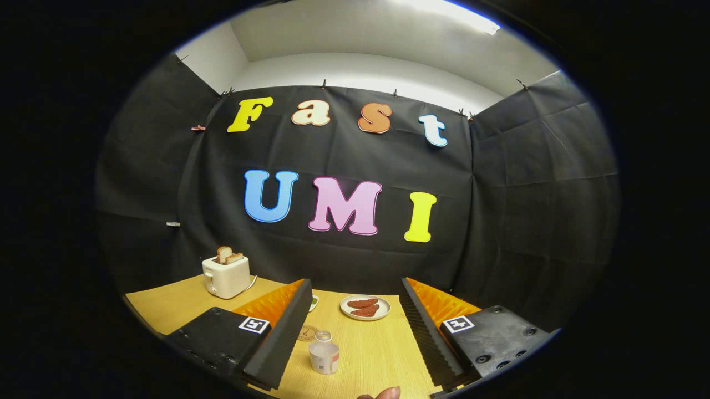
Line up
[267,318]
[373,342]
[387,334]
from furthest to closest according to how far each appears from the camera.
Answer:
1. [387,334]
2. [373,342]
3. [267,318]

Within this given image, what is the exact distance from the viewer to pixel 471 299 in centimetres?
71.1

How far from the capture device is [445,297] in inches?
4.07

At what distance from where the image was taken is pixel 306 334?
35.9cm

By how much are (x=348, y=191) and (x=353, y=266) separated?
41.8cm

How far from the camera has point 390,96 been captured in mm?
977

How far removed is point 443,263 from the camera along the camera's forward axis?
0.88 metres

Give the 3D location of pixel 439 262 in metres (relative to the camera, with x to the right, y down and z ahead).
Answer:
(0.428, 0.346, 0.876)

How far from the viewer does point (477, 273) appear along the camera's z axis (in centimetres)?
75.6

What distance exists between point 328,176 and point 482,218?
2.843 ft

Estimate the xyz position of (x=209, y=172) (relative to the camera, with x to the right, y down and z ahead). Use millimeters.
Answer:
(-927, -244, 816)

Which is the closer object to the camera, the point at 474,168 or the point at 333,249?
the point at 333,249

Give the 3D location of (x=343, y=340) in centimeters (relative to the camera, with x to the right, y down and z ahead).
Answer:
(-4.7, 41.7, 36.0)

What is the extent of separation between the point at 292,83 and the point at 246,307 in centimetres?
150.0

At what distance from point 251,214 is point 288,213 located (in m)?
0.21

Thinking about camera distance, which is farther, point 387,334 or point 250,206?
point 250,206

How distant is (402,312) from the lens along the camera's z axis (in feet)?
1.79

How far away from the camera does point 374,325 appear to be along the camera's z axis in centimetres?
45.9

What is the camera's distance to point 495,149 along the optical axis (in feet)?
2.60

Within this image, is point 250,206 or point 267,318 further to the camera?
point 250,206

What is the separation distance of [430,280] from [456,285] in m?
0.19

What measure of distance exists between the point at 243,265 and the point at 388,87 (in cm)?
149.3

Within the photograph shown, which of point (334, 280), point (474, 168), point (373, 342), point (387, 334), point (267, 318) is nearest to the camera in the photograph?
point (267, 318)
